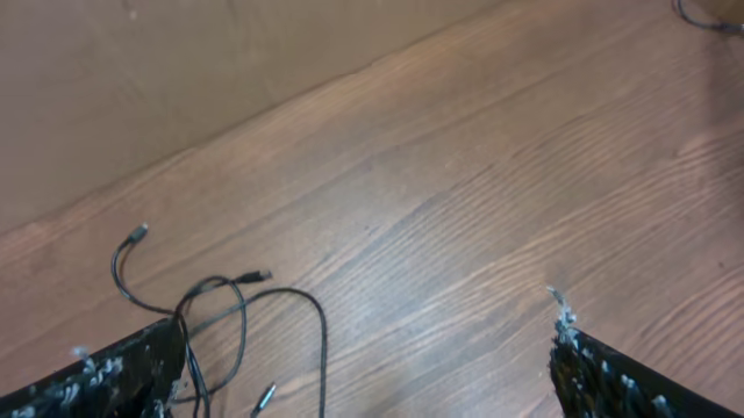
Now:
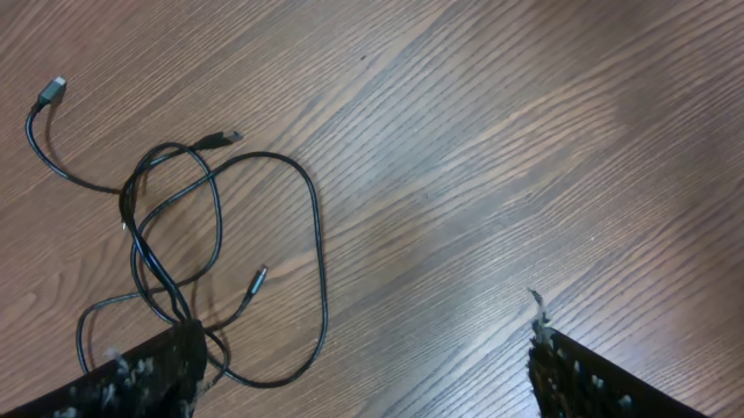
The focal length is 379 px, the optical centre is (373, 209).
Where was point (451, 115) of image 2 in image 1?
[428, 271]
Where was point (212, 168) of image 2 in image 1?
[245, 298]
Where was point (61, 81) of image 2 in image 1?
[145, 227]
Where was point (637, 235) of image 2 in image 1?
hidden
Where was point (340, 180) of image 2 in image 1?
[343, 315]
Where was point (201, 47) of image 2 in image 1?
[254, 212]
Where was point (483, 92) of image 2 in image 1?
[450, 256]
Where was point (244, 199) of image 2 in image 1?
[266, 325]
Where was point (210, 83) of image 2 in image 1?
[256, 236]
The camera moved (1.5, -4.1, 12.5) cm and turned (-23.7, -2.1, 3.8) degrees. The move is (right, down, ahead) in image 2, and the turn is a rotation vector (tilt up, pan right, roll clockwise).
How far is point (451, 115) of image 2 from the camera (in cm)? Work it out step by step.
Same point in image 1: (428, 271)
Lens distortion: small
With the camera's turn undone = (428, 271) rotated by (23.7, 2.1, -3.8) degrees = (443, 107)
Disparity in x = 443 − 451 = -8 px, too small to triangulate
Depth ≈ 36.2 cm
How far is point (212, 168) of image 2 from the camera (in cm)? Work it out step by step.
Same point in image 1: (245, 298)
Lens distortion: small
With the camera's turn undone = (245, 298) rotated by (23.7, 2.1, -3.8) degrees = (263, 147)
Disparity in x = 263 − 212 = 51 px
Pixels from centre = 263 − 373 = -110 px
Depth = (focal length × move right − pixels from centre × move ahead) / disparity = (379 × 1.5 − (-110) × 12.5) / 51 = (568.5 − (-1375)) / 51 = 1943.5 / 51 = 38.1 cm
